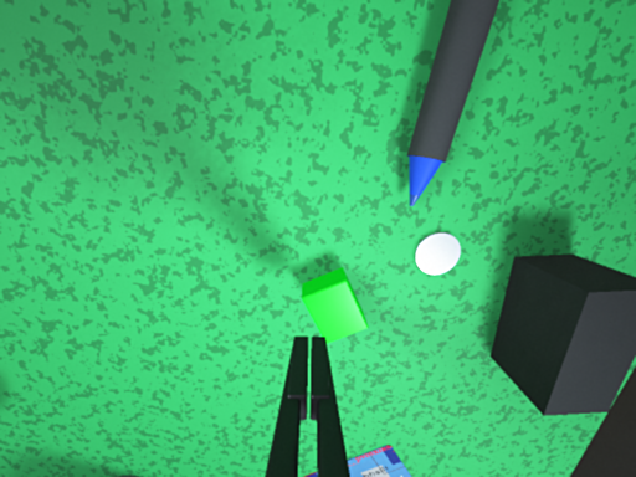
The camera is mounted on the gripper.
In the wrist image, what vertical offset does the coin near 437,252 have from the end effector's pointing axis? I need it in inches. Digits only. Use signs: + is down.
-1.1
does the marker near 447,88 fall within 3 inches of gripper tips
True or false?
false
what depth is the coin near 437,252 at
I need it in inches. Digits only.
5.3
